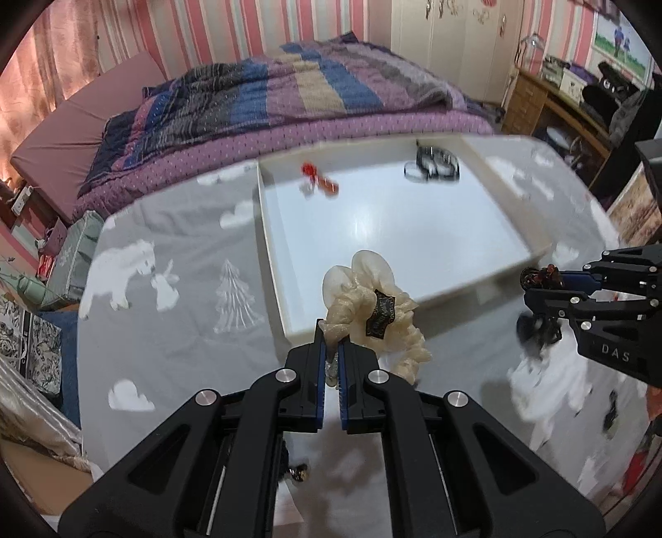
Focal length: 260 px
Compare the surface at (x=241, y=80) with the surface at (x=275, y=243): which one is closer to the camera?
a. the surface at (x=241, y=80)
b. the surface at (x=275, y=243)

b.

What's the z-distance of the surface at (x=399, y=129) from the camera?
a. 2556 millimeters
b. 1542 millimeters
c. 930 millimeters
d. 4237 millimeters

c.

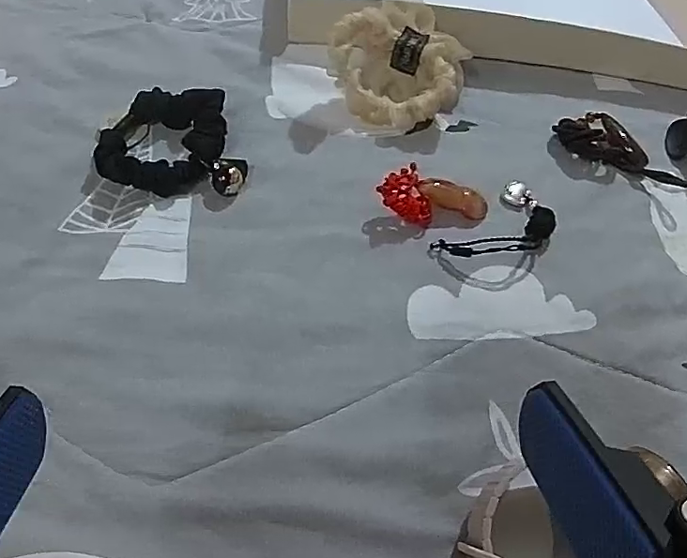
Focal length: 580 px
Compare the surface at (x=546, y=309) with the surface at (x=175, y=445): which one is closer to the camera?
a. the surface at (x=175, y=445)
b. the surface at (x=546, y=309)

a.

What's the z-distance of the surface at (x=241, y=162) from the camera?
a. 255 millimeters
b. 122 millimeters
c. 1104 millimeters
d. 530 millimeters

a.

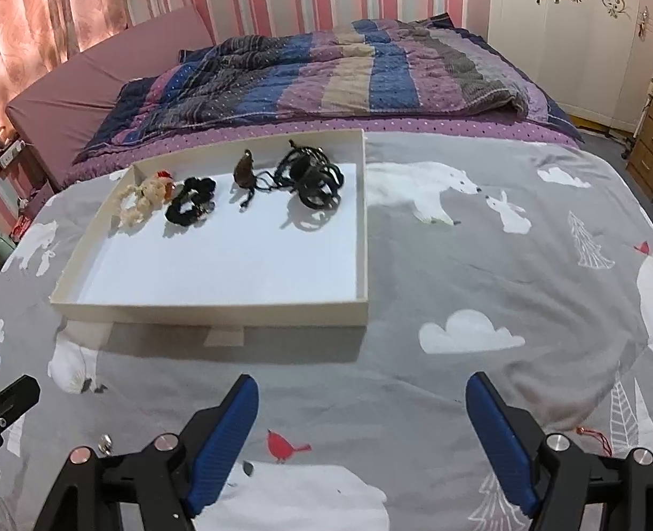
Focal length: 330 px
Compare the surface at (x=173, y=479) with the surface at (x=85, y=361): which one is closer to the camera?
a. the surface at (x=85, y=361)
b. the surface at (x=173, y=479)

b.

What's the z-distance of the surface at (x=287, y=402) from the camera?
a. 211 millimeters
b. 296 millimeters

a.

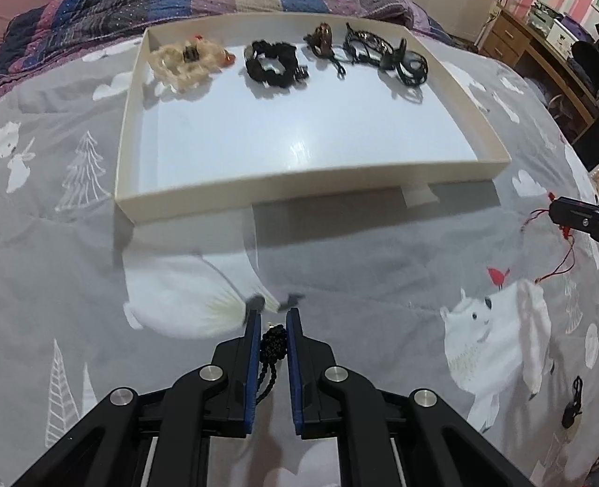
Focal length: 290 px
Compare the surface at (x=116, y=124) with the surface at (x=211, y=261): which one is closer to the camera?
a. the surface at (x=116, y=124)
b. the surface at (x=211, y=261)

b.

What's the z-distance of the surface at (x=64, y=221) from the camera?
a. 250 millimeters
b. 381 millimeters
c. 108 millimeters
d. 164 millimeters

d.

